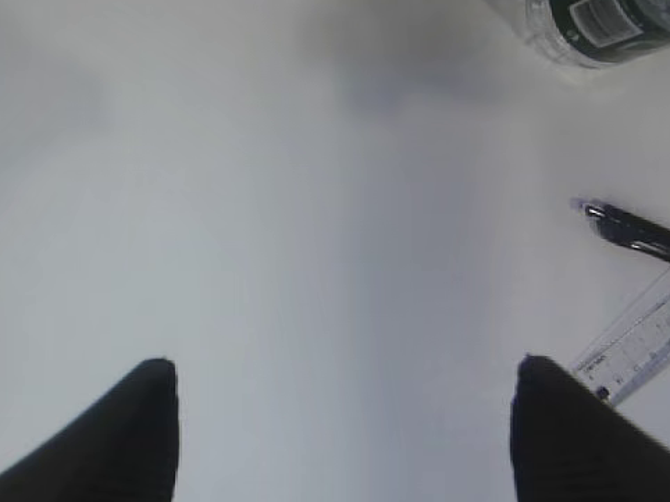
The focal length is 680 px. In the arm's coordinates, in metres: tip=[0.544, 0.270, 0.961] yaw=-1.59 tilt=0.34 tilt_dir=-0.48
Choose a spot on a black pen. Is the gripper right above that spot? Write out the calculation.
Black pen: at (619, 227)
Going straight down, the gripper lands at: (273, 270)
Gap right in the image ≈ 0.163 m
Gap up in the image ≈ 0.020 m
Image right, in the arm's axes = (cos(yaw), sin(yaw)) = (cos(-1.59), sin(-1.59)) = (-0.019, -1.000)
Image up, in the arm's axes = (-sin(yaw), cos(yaw)) = (1.000, -0.019)
Move = gap right × image right + gap up × image up = 0.163 × (-0.019, -1.000) + 0.020 × (1.000, -0.019) = (0.017, -0.163) m
Target = tip + move = (0.544, 0.270) + (0.017, -0.163) = (0.561, 0.107) m
Length of the move = √(0.017² + (-0.163)²) = 0.164 m
Lined up (within 0.02 m)? 0.164 ≥ 0.02, so no
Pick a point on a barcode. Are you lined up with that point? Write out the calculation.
Barcode: at (601, 18)
Going straight down, the gripper lands at: (273, 270)
Gap right in the image ≈ 0.120 m
Gap up in the image ≈ 0.103 m
Image right, in the arm's axes = (cos(yaw), sin(yaw)) = (cos(-1.59), sin(-1.59)) = (-0.019, -1.000)
Image up, in the arm's axes = (-sin(yaw), cos(yaw)) = (1.000, -0.019)
Move = gap right × image right + gap up × image up = 0.120 × (-0.019, -1.000) + 0.103 × (1.000, -0.019) = (0.101, -0.122) m
Target = tip + move = (0.544, 0.270) + (0.101, -0.122) = (0.645, 0.148) m
Length of the move = √(0.101² + (-0.122)²) = 0.158 m
Lined up (within 0.02 m)? 0.158 ≥ 0.02, so no
